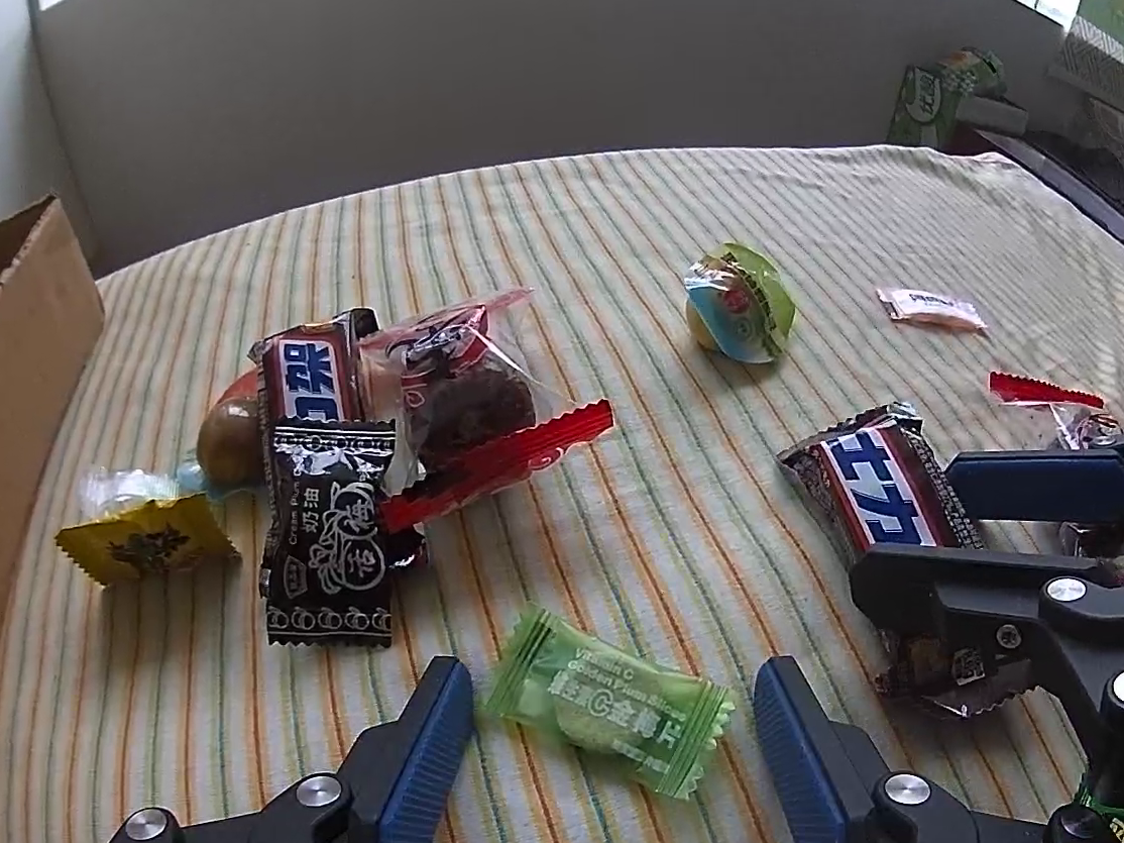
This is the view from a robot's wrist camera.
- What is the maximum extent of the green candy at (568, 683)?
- Roughly 4.5 cm.
